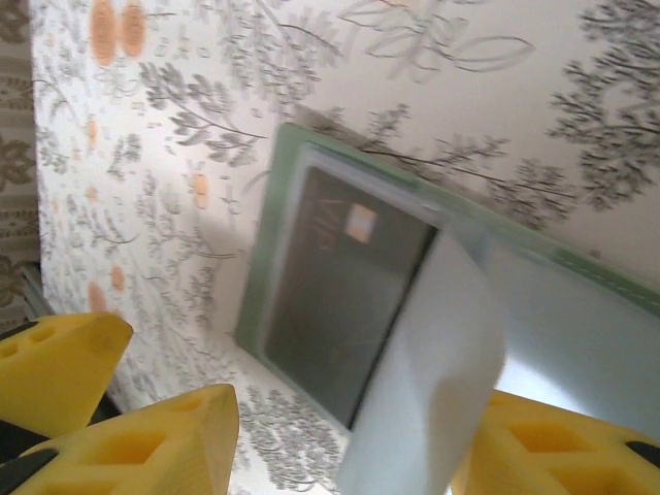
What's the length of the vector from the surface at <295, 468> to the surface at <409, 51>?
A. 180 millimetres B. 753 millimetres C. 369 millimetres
A.
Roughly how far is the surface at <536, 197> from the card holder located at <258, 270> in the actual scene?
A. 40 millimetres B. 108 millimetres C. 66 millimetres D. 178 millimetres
B.
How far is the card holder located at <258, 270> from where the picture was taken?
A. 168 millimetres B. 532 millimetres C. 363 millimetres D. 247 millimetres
A.
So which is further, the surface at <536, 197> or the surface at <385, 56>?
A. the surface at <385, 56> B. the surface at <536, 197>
A.
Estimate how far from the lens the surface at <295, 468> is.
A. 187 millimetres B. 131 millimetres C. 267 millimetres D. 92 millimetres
A.
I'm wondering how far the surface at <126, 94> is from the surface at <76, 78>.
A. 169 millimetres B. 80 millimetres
B.
